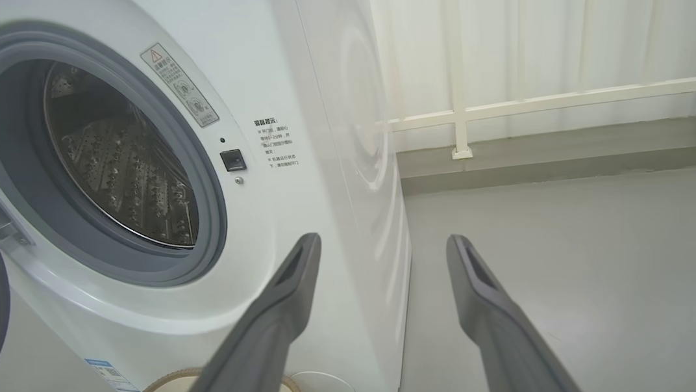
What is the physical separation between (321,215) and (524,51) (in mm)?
1065

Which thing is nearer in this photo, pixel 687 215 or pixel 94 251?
pixel 94 251

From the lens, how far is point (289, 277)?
9.0cm

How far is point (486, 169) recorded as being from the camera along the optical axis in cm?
106.9

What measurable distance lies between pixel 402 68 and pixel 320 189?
99.5cm

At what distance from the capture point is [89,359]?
0.608 meters

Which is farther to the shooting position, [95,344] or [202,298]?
[95,344]

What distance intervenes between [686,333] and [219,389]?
2.533ft

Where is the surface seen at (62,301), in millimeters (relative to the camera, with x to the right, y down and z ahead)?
(-461, 171, 521)

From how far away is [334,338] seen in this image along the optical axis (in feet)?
1.371

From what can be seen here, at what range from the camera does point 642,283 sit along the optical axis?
59.1cm

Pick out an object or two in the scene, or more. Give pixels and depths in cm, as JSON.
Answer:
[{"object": "white rail", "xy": [576, 93], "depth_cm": 102.6}]

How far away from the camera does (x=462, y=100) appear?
3.645ft

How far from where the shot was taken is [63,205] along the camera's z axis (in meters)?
0.499

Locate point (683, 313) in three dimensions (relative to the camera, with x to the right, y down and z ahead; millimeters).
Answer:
(621, 216, 509)

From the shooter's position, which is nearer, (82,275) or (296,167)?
(296,167)

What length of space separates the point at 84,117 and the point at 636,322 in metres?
1.062

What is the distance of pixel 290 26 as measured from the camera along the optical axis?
10.81 inches
